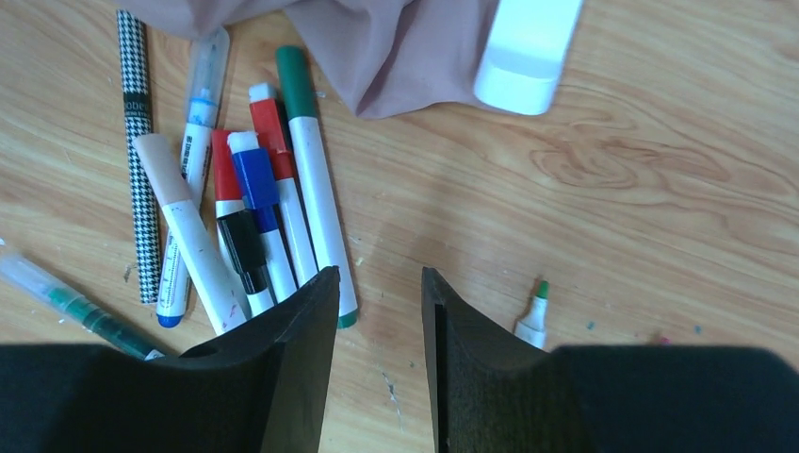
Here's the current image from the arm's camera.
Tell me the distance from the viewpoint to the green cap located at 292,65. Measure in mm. Approx. 173 millimeters.
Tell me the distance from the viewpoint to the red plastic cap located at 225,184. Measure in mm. Approx. 176 millimeters.
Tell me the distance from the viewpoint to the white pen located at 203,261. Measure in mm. Approx. 169 millimeters.
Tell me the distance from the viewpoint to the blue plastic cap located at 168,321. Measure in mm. Approx. 183 millimeters.
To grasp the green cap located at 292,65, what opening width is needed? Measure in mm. Approx. 13 millimeters.
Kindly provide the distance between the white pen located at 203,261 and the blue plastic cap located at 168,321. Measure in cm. Approx. 3.9 centimeters.
